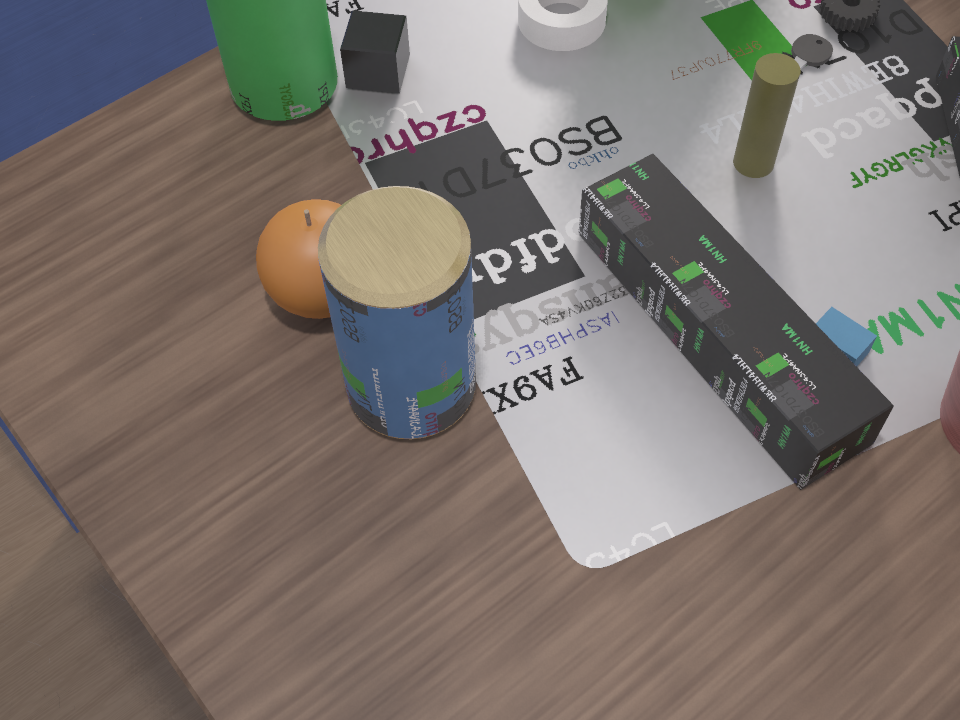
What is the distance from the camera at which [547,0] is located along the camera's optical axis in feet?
2.515

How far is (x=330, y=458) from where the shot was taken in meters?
0.598

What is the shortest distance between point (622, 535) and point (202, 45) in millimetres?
771

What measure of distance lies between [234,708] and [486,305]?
243mm

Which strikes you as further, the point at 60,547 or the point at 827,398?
the point at 60,547

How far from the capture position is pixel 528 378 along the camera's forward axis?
0.621m

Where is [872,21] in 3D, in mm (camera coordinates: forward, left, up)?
(754, -245, 212)

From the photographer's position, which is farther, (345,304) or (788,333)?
(788,333)

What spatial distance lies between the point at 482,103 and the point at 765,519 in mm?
306

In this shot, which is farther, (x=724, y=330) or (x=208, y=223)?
(x=208, y=223)

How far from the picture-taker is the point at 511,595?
1.830ft

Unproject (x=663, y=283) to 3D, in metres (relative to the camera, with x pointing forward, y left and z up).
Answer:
(0.607, -0.092, 0.038)

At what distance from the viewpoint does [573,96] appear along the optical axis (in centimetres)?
72.7

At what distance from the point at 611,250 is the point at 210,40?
657 mm

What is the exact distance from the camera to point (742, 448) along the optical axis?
0.597 metres

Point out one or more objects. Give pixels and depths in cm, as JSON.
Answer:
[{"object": "key", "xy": [811, 50], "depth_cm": 74.0}, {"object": "cylinder", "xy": [766, 114], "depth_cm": 64.8}]

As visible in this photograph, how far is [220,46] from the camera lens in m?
0.684

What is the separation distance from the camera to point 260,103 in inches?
27.64
